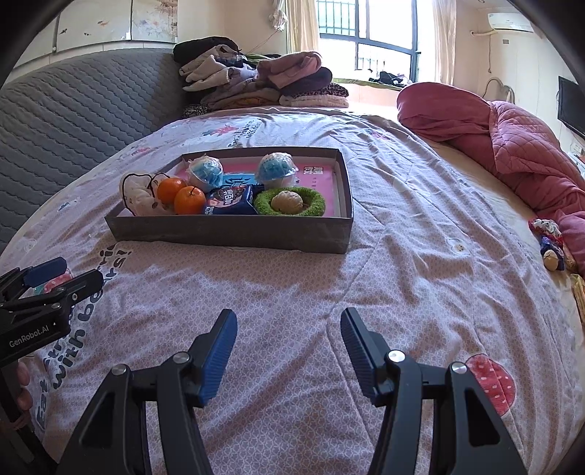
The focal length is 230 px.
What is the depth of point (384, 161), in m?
0.39
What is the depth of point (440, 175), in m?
0.34
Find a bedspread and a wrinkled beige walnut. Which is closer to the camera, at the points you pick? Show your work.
Bedspread: at (433, 273), depth ≈ 17.8 cm
Wrinkled beige walnut: at (287, 201), depth ≈ 21.6 cm
Comparison: 17.8 < 21.6
Closer: bedspread
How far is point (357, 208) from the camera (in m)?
0.26
